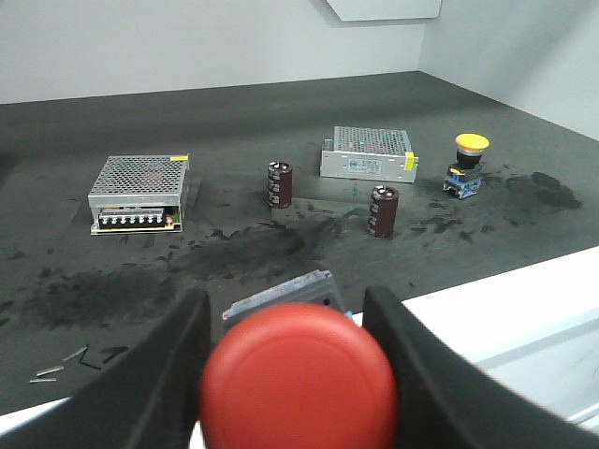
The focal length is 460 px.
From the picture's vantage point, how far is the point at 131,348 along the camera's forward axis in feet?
1.210

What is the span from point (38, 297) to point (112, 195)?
12.8 centimetres

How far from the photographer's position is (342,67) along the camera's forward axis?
1100 mm

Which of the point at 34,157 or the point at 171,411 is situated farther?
the point at 34,157

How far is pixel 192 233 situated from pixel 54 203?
7.20 inches

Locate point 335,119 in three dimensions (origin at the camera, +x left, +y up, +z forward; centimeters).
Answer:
(-8.5, 15.6, 85.1)

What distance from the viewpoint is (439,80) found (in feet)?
3.610

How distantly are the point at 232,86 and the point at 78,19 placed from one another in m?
0.315

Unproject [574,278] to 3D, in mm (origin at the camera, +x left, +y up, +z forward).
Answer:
(-262, -68, 429)

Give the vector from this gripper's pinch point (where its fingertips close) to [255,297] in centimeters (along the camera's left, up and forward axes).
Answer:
(1.5, -1.1, 8.3)

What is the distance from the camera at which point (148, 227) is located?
50.7 cm

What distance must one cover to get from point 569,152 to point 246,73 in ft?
2.088

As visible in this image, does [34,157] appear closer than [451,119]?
Yes

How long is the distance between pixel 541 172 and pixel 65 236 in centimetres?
63.4

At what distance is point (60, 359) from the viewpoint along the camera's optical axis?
1.172 feet

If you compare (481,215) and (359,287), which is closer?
(359,287)

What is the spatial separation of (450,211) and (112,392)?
21.60 inches

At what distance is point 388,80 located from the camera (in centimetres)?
108.5

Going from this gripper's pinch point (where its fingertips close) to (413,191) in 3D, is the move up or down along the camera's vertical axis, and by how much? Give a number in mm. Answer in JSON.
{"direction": "up", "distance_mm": 47}

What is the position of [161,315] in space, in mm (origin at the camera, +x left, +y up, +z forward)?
(110, -96, 400)

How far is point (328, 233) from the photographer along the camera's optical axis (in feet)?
1.706

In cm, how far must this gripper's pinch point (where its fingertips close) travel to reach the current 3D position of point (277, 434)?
5.0

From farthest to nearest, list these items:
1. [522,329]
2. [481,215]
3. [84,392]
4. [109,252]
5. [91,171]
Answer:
[91,171]
[481,215]
[109,252]
[522,329]
[84,392]

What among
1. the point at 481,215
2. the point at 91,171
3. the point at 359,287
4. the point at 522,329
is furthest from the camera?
the point at 91,171

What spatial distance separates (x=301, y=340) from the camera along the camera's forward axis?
0.080 metres

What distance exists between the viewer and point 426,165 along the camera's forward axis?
687mm

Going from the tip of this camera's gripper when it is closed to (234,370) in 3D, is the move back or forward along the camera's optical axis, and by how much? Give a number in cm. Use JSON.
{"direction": "back", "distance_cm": 4.2}
